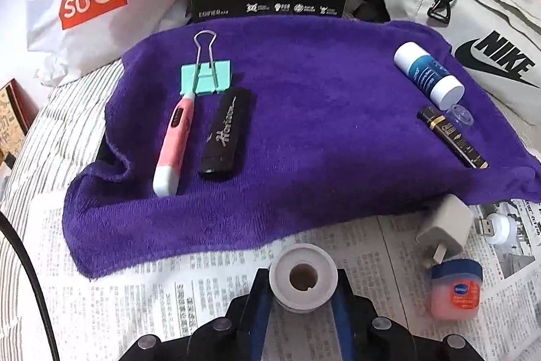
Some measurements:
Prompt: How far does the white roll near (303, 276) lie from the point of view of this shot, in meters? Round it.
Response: 0.11 meters

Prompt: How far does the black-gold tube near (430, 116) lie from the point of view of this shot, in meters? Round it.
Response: 0.18 meters

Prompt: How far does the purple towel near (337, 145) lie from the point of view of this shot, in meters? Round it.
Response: 0.17 meters

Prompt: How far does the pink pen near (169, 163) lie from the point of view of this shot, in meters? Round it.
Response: 0.13 meters

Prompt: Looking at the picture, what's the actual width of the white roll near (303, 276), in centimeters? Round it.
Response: 3 centimeters

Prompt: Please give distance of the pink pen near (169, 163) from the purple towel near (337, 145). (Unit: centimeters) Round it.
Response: 11 centimeters

